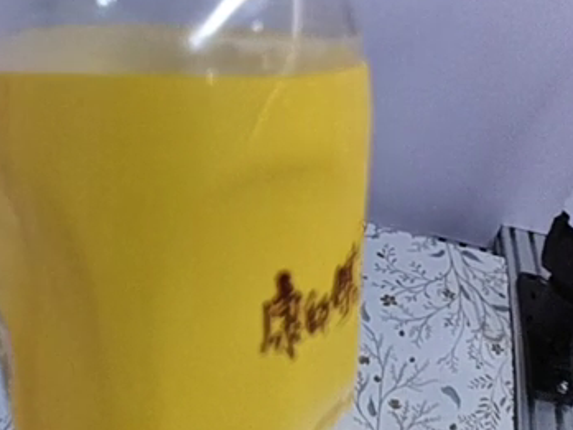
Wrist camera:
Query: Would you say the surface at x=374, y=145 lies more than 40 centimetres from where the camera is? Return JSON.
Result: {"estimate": true}
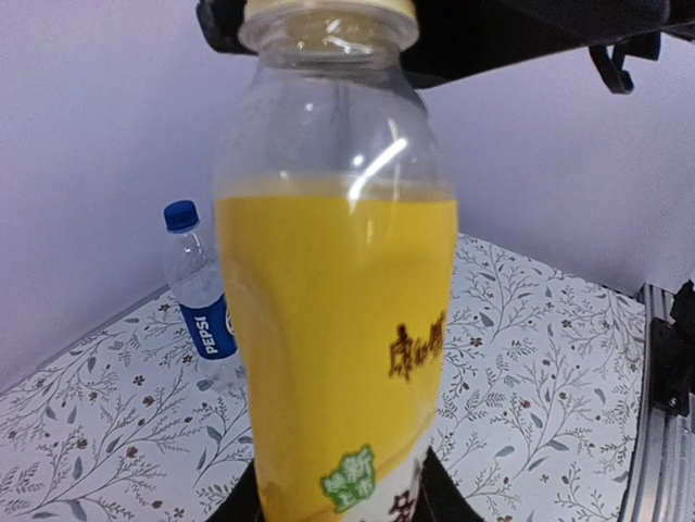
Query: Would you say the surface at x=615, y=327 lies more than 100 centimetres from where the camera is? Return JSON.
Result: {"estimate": false}
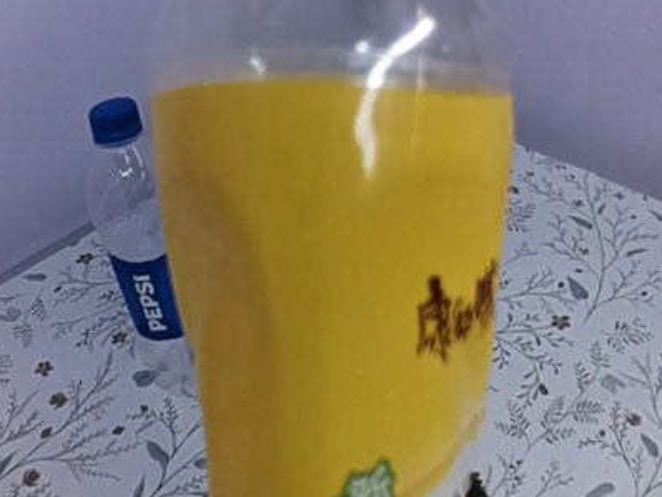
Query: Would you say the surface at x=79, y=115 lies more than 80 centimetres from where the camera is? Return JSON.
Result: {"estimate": false}
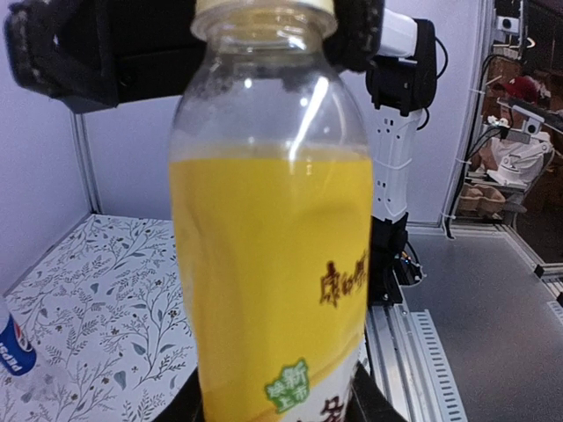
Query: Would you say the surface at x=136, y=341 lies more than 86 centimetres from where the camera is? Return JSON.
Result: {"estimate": false}
